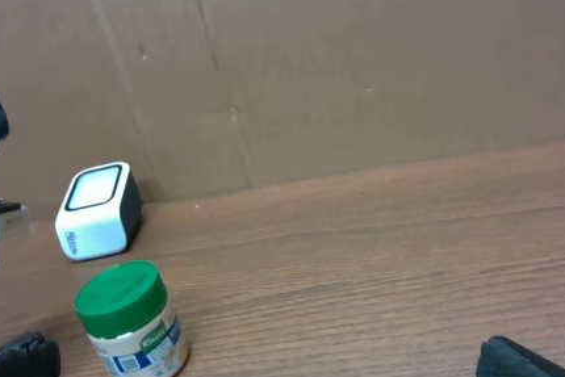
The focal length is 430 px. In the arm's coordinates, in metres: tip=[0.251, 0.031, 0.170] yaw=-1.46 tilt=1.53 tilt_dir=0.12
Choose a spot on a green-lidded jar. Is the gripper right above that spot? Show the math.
Green-lidded jar: pixel (124, 306)
Where the gripper would land: below the picture
Error right in the picture ≈ -0.135 m
Error up in the picture ≈ 0.166 m
Picture right, in the arm's axes = (cos(yaw), sin(yaw)) = (cos(-1.46), sin(-1.46)) = (0.111, -0.994)
Picture up, in the arm's axes = (-sin(yaw), cos(yaw)) = (0.994, 0.111)
Move = error right × picture right + error up × picture up = -0.135 × (0.111, -0.994) + 0.166 × (0.994, 0.111) = (0.150, 0.153) m
Goal = tip + move = (0.251, 0.031) + (0.150, 0.153) = (0.401, 0.184) m
Length of the move = √(0.150² + 0.153²) = 0.214 m
Lined up (within 0.02 m)? 0.214 ≥ 0.02, so no
